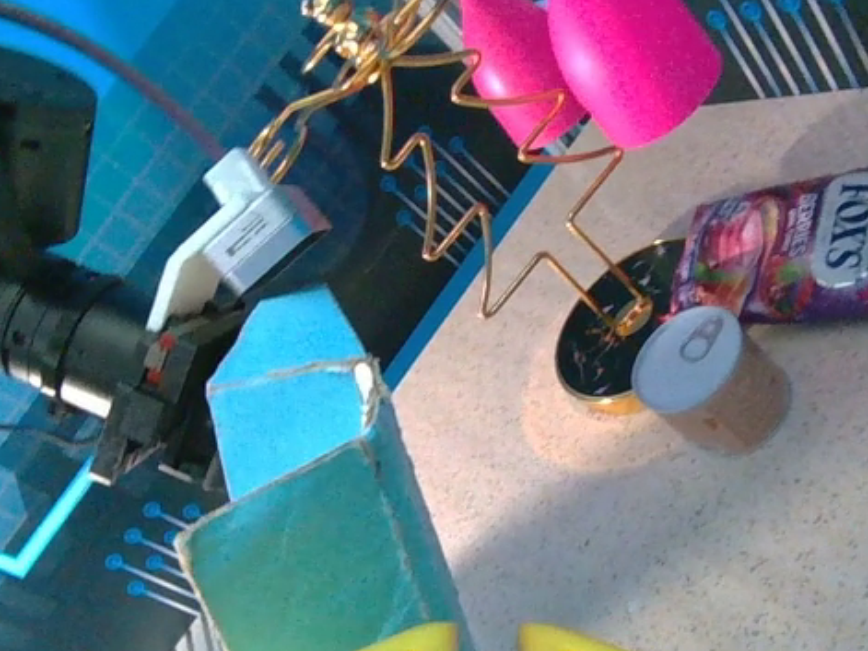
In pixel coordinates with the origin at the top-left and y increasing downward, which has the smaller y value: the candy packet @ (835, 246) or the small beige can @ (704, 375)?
the candy packet

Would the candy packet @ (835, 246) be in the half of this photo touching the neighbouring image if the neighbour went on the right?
yes

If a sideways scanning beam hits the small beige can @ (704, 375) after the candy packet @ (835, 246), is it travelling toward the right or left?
left

